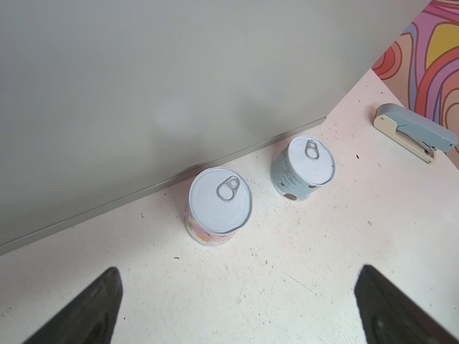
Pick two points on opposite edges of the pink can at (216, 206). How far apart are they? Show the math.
Actual size ≈ 7.3 cm
Edge pixels: (187, 201), (251, 213)
Size in the image = √((251 - 187)² + (213 - 201)²) = 65 px
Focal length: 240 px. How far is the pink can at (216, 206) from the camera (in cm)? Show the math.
Depth = focal length × actual size / size in the image = 240 × 7.3 / 65 = 27.0 cm
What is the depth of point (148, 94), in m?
0.172
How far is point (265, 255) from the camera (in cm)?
32.3
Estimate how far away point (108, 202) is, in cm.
28.0
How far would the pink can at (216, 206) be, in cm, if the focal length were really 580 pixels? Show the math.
Depth = focal length × actual size / size in the image = 580 × 7.3 / 65 = 65.1 cm
